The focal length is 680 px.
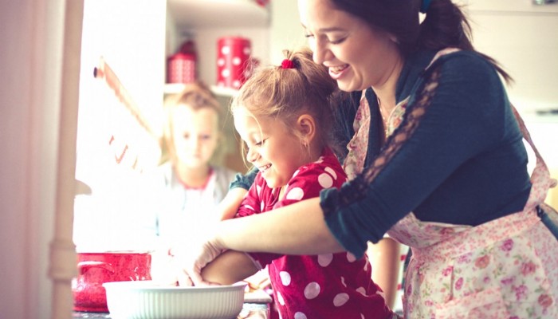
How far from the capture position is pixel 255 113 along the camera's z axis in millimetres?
1227

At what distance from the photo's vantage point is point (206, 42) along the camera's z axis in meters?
3.93

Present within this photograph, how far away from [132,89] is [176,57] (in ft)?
5.25

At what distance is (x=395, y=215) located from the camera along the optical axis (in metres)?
0.85

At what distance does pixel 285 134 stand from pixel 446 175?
0.39m

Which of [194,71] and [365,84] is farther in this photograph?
[194,71]

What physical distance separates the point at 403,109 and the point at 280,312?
43cm

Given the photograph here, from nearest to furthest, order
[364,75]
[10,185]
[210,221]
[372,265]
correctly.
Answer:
1. [10,185]
2. [364,75]
3. [210,221]
4. [372,265]

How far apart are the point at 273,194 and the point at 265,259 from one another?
0.99 feet

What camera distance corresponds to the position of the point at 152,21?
2430 millimetres

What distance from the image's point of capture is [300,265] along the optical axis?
1.14 meters

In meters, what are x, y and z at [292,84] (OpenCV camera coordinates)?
(0.02, -0.14, 1.26)

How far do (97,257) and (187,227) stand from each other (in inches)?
81.5

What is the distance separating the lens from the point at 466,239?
0.99 m

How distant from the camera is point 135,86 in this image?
7.07ft

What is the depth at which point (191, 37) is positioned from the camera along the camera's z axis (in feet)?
12.9

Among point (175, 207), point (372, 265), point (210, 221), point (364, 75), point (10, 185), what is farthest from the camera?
point (175, 207)

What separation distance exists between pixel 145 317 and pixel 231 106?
569mm

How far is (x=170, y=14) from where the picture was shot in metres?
3.62

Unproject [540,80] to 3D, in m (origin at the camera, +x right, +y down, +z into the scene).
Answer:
(1.33, -0.40, 3.47)

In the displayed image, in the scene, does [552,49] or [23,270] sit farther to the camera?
[552,49]

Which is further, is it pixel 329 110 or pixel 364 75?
pixel 329 110

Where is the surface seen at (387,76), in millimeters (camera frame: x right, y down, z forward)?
(171, -131, 1073)
